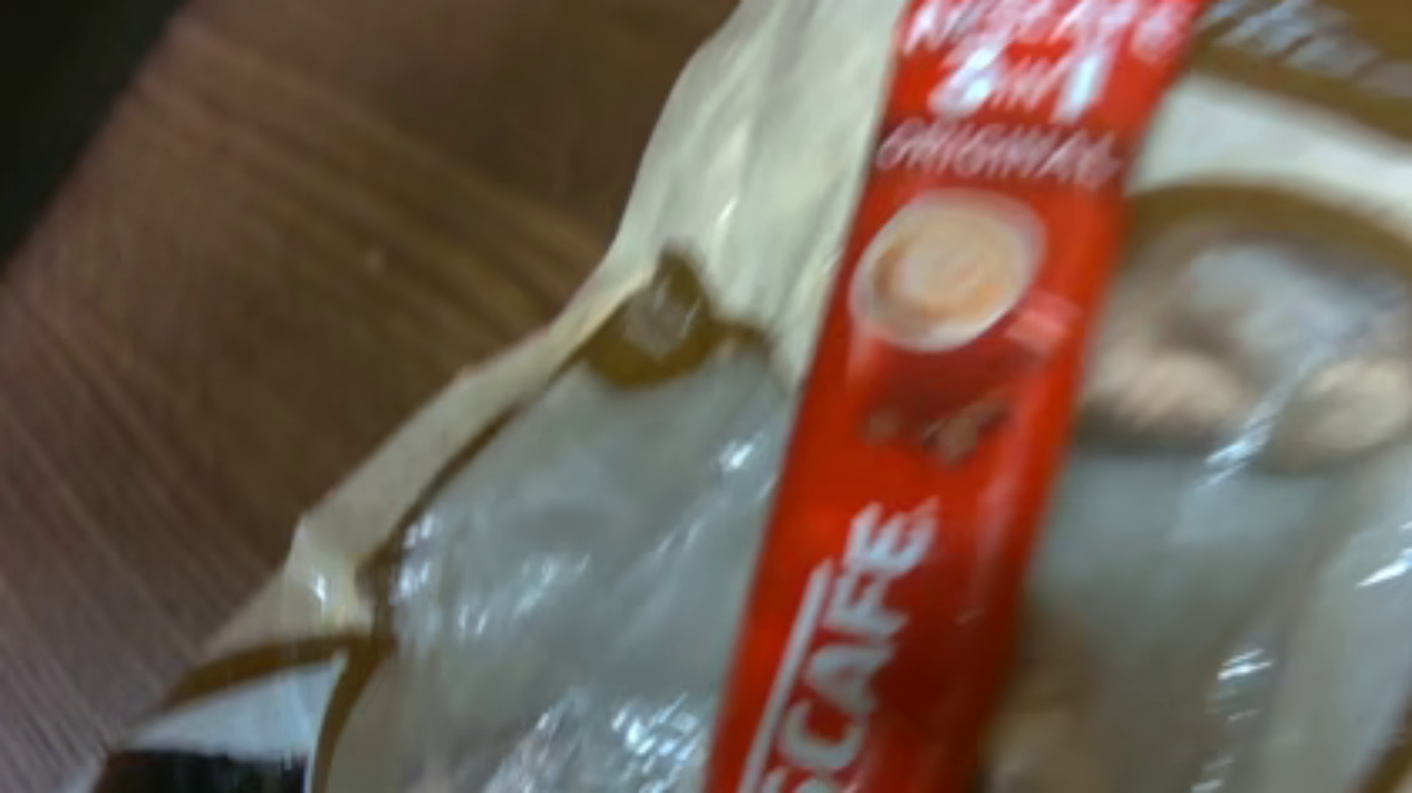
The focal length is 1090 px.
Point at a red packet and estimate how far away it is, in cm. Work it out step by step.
Location: (1045, 28)
Edge pixels: (790, 452), (1037, 527)
Size in the image = sqrt((1037 - 790)^2 + (527 - 452)^2) = 258 px
Real size ≈ 2.6 cm
Depth = focal length * real size / size in the image = 1090 * 2.6 / 258 = 11.0 cm
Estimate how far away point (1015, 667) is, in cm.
10.5
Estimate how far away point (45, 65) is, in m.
0.225
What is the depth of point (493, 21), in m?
0.204
